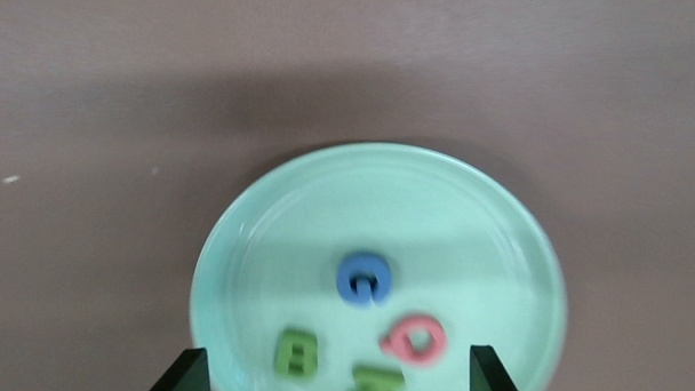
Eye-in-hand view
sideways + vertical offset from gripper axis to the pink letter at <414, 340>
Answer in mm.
The sideways and vertical offset from the gripper's axis to the pink letter at <414, 340> is 39 millimeters right and 39 millimeters down.

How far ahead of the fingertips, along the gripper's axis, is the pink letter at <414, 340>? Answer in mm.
About 95 millimeters, forward only.

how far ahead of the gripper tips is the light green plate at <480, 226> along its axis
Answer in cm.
8.1 centimeters ahead.

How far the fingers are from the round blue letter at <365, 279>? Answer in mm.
87 millimeters, roughly.

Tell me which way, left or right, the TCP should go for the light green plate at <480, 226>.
Going by the photo, right.

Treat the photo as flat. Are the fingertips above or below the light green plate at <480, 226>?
In the photo, the fingertips are below the light green plate at <480, 226>.

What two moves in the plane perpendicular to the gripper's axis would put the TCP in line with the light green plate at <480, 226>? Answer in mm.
It's 73 millimeters right and 32 millimeters up in the gripper's frame.

